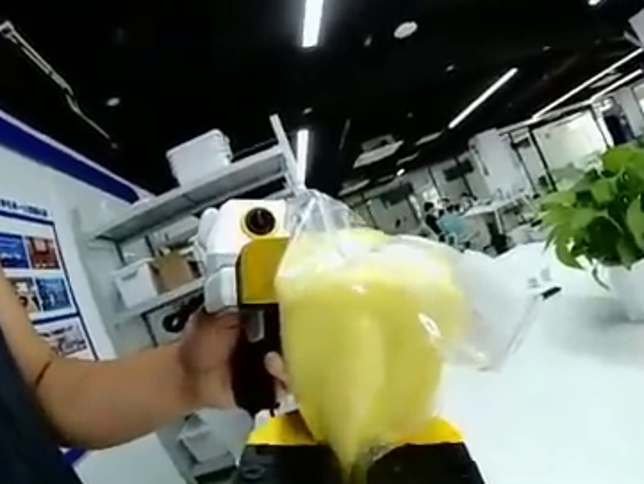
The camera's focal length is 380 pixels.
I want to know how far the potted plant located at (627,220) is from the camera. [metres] approximately 0.41 metres
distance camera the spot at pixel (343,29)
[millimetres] approximately 2806 millimetres
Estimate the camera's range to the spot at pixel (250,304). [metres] approximately 0.17 metres
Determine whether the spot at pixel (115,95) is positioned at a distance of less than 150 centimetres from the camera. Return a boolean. false
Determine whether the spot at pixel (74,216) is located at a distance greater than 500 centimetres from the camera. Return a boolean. false
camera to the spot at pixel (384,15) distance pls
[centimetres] approximately 274 centimetres
